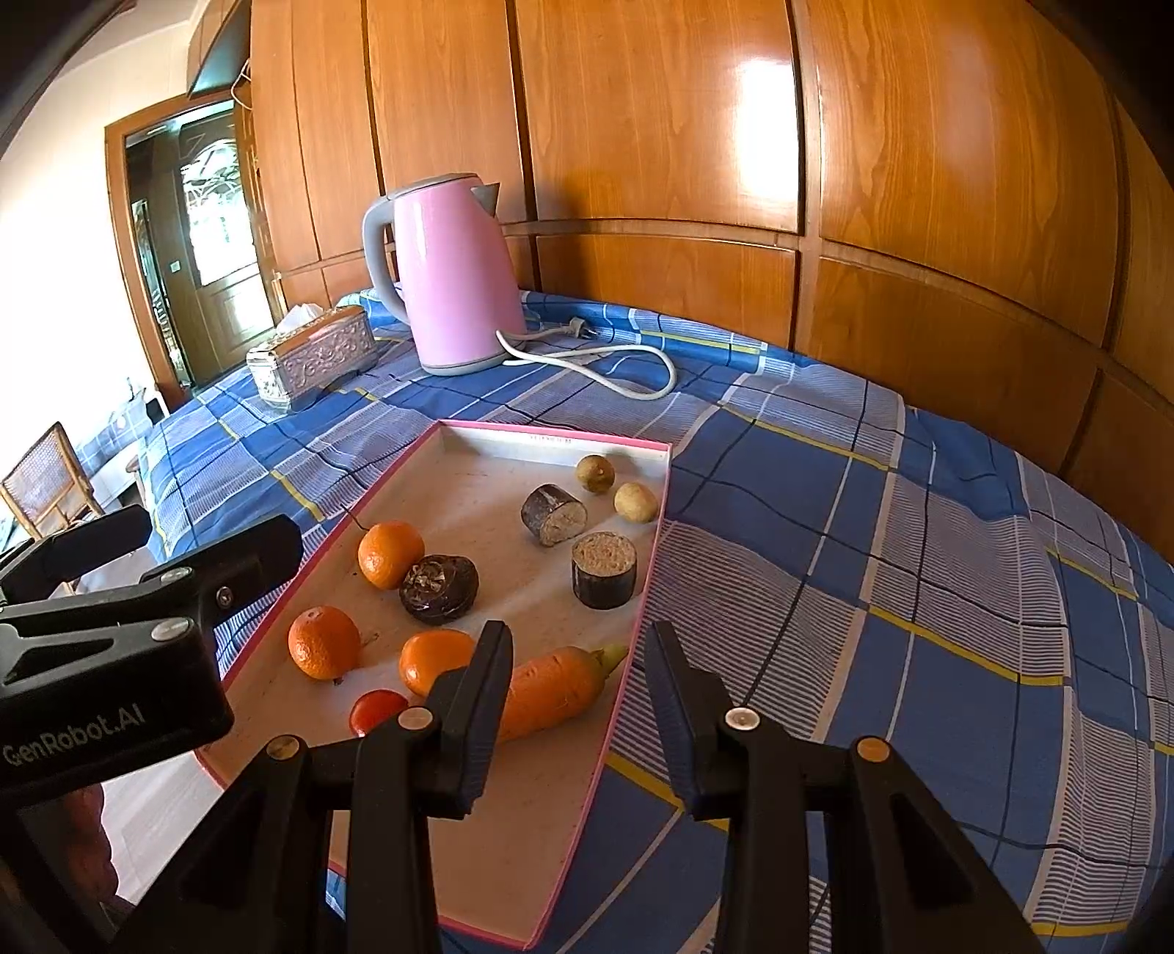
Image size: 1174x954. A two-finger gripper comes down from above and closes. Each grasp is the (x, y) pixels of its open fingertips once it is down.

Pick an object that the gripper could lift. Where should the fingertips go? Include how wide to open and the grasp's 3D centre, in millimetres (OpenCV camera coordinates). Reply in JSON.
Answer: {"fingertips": [[509, 524], [601, 521]], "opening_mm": 57, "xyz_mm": [-14, 8, 276]}

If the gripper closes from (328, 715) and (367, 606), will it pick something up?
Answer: Yes

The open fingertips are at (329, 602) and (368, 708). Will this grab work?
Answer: Yes

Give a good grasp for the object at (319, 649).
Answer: [[293, 688], [375, 622]]

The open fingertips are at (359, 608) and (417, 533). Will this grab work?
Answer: Yes

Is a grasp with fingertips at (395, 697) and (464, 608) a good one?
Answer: No

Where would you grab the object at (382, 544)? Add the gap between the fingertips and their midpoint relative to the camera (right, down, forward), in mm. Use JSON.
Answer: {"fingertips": [[409, 634], [472, 556]], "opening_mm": 62, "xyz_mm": [-74, 45, 237]}

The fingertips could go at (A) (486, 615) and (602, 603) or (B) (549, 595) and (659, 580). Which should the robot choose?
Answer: B

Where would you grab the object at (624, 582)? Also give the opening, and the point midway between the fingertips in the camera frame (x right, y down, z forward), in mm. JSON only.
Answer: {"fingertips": [[554, 579], [652, 580]], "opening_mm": 54, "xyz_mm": [14, 38, 245]}

